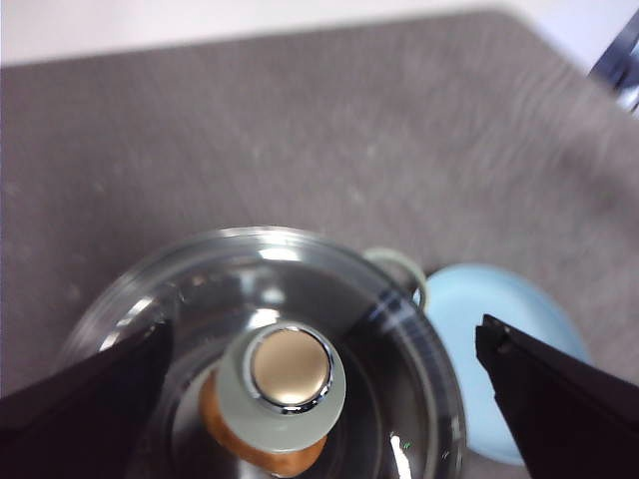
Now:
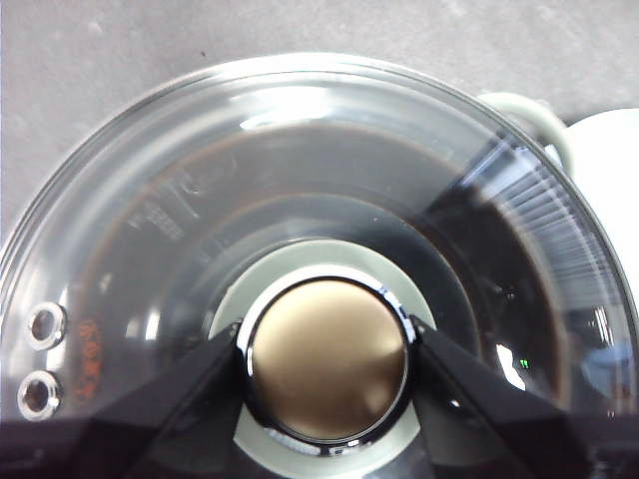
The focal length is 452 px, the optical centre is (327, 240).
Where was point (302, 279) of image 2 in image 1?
[278, 328]
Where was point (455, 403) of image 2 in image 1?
on the gripper
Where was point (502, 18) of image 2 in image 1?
[386, 203]
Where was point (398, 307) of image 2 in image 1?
[325, 344]
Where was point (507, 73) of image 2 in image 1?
[391, 238]
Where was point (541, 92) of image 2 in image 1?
[413, 252]
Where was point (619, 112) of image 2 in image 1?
[463, 268]
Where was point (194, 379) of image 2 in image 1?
on the gripper
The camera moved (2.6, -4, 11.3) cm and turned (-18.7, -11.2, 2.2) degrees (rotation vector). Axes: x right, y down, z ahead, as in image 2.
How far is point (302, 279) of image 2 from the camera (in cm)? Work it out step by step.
Match in image 1: (278, 328)
Lens distortion: small
Without the rotation = (278, 328) rotated by (18.7, 11.2, -2.2) degrees = (368, 179)
Shift in y = 179 − 279 = -100 px
Pixels from centre = 179 − 240 = -61 px
Depth = (focal length × move down − pixels from centre × move ahead) ÷ shift = (452 × (-4) − (-61) × 11.3) ÷ (-100) = (-1808 − (-689.3)) ÷ (-100) = -1118.7 ÷ (-100) = 11.2 cm
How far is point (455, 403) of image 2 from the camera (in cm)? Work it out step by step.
Match in image 1: it moves with the camera, so can't triangulate
Depth ≈ 9.1 cm
